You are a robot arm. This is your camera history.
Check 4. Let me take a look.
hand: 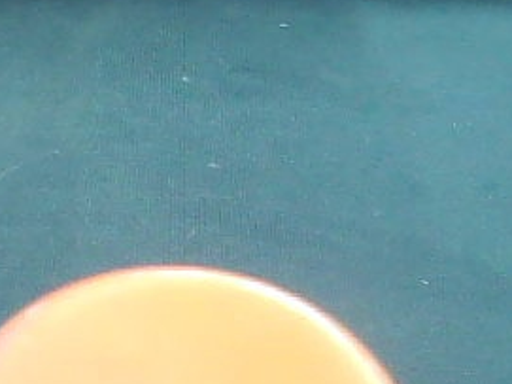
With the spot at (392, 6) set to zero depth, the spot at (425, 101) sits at -12 cm.
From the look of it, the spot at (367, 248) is 63 cm from the camera.
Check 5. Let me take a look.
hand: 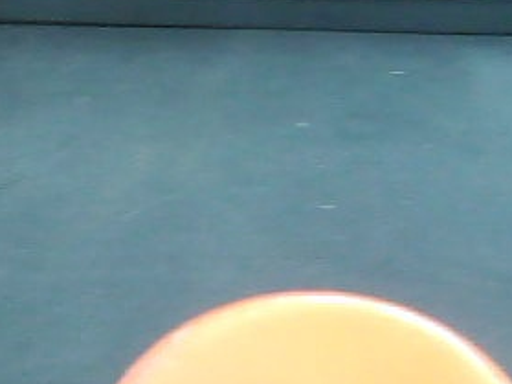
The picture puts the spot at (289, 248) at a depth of 64 cm.
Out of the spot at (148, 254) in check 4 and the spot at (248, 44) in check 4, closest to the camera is the spot at (148, 254) in check 4.
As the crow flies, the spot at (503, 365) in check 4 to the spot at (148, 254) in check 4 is 22 cm.
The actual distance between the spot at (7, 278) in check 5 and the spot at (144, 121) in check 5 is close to 21 cm.
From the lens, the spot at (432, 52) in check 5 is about 88 cm away.
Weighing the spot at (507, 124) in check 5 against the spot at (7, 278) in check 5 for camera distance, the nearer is the spot at (7, 278) in check 5.
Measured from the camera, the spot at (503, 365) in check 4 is 56 cm away.
